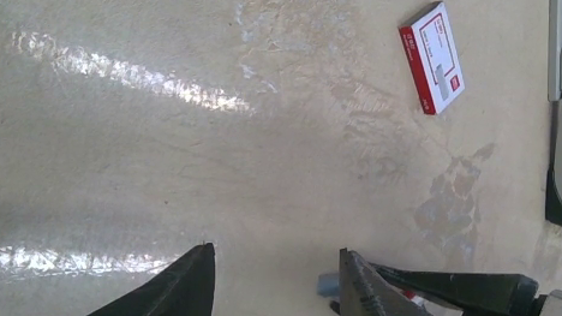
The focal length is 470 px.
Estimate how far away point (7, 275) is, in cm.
19.2
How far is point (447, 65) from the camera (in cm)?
33.3
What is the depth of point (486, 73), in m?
0.387
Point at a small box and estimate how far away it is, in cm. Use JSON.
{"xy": [429, 40], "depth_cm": 31.7}
